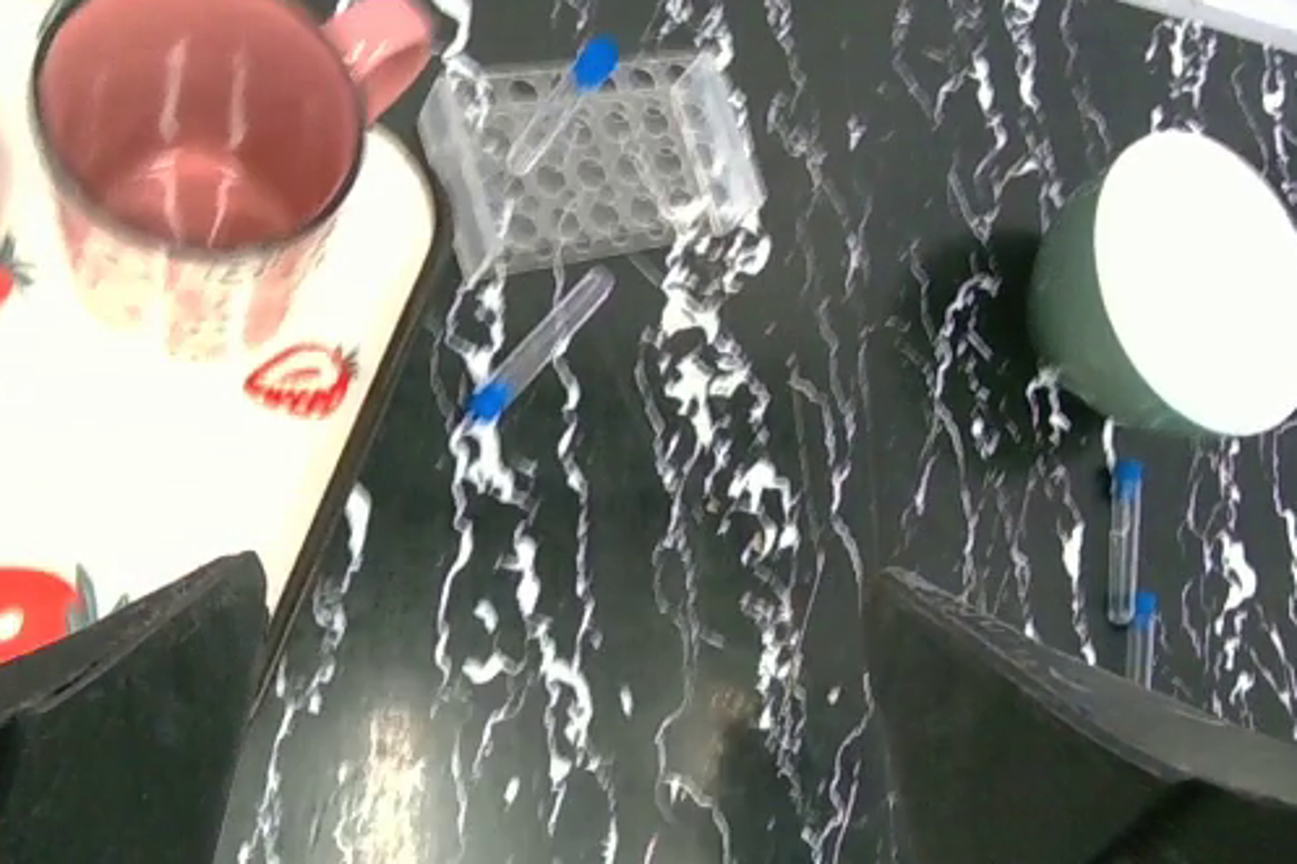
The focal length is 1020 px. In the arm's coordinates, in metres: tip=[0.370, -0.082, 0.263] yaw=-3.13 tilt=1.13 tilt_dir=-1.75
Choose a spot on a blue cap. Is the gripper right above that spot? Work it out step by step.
Blue cap: pixel (596, 61)
Spot straight below the gripper: (312, 645)
Error right in the image ≈ 0.072 m
Error up in the image ≈ 0.207 m
Image right, in the arm's axes = (cos(yaw), sin(yaw)) = (cos(-3.13), sin(-3.13)) = (-1.000, -0.012)
Image up, in the arm's axes = (-sin(yaw), cos(yaw)) = (0.012, -1.000)
Move = error right × image right + error up × image up = 0.072 × (-1.000, -0.012) + 0.207 × (0.012, -1.000) = (-0.070, -0.208) m
New position = tip + move = (0.370, -0.082) + (-0.070, -0.208) = (0.300, -0.290) m
Length of the move = √((-0.070)² + (-0.208)²) = 0.219 m
Lined up (within 0.02 m)? 0.219 ≥ 0.02, so no
